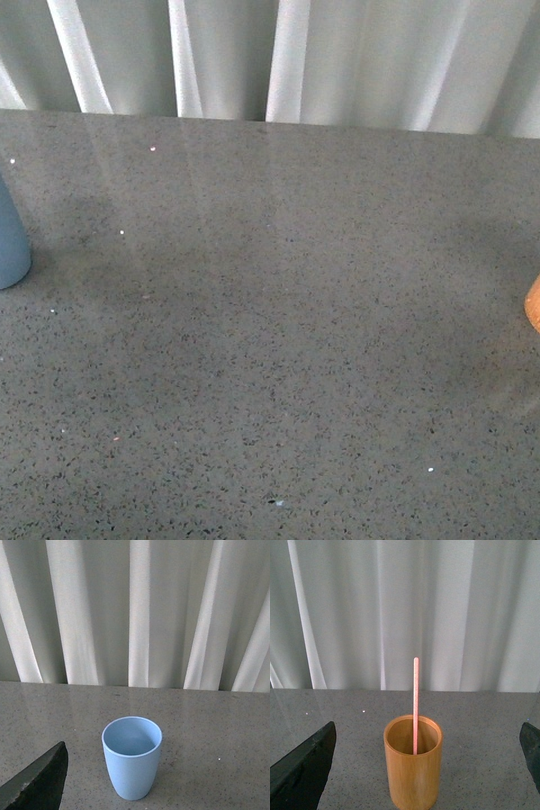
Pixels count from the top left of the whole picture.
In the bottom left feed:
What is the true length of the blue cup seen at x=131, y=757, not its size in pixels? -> 11.6 centimeters.
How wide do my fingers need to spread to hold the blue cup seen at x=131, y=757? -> 7.0 centimeters.
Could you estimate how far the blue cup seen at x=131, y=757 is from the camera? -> 30.9 centimeters.
